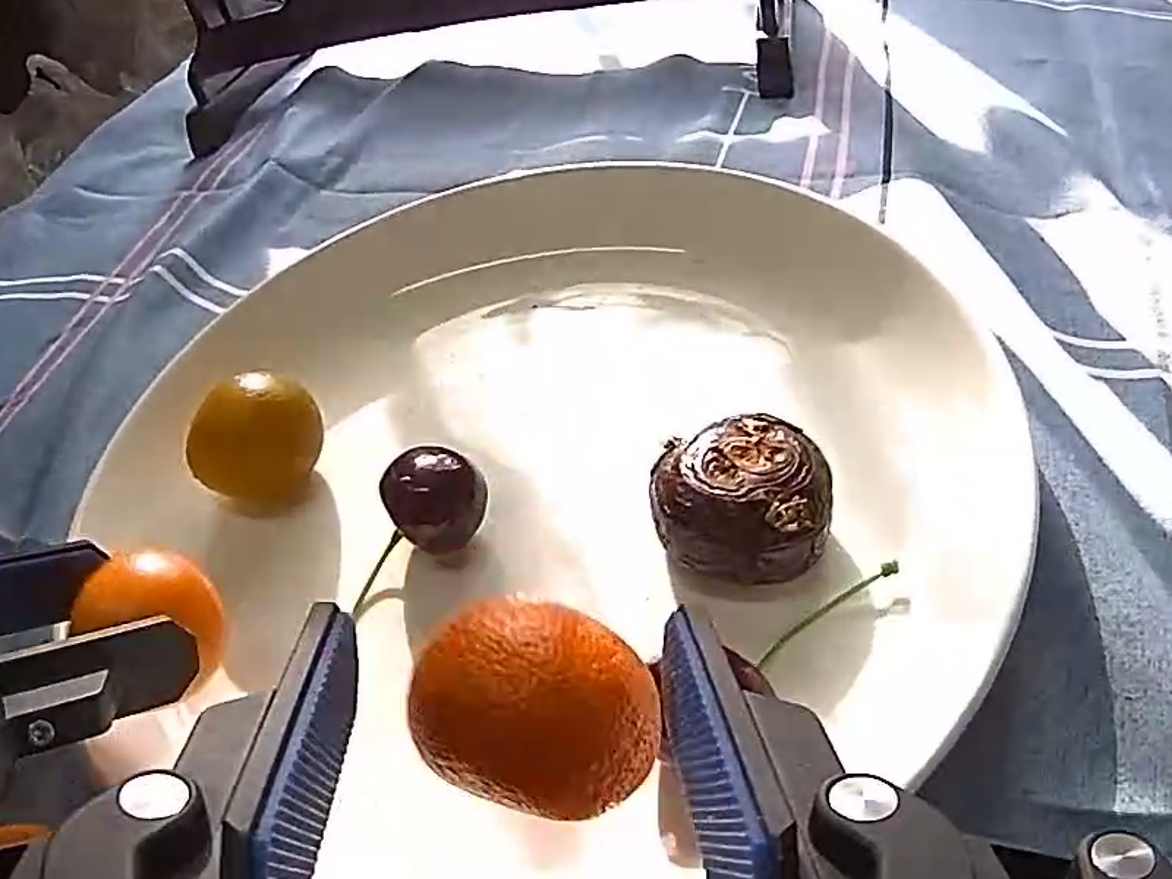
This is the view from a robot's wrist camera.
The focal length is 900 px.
The dark red fruit seen at (435,497) — how wide is it in reality? A rough figure will do.
0.03 m
How long would a straight line from the dark red fruit seen at (435,497) to the plate seen at (550,324) be?
Options: 0.17 m | 0.09 m | 0.05 m | 0.33 m
0.09 m
At what distance from the camera does the dark red fruit seen at (435,497) appear?
Options: 0.14 m | 0.23 m
0.23 m
